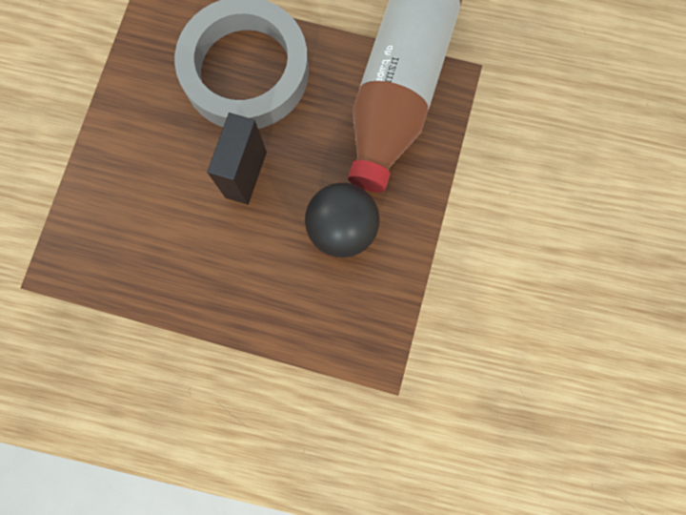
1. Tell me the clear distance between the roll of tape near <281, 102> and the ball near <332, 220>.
~8 centimetres.
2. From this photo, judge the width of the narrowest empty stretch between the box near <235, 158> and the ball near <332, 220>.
~5 centimetres.
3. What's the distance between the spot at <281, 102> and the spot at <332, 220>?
~12 centimetres.
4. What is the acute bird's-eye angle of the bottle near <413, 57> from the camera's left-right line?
~72 degrees.
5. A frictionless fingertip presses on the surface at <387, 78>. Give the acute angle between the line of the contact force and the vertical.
~16 degrees.
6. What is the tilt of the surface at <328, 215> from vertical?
~69 degrees.
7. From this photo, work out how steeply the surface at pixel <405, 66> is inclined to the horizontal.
~5 degrees.
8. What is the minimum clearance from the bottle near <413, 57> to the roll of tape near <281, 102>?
~5 centimetres.
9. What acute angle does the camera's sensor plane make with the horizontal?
~11 degrees.
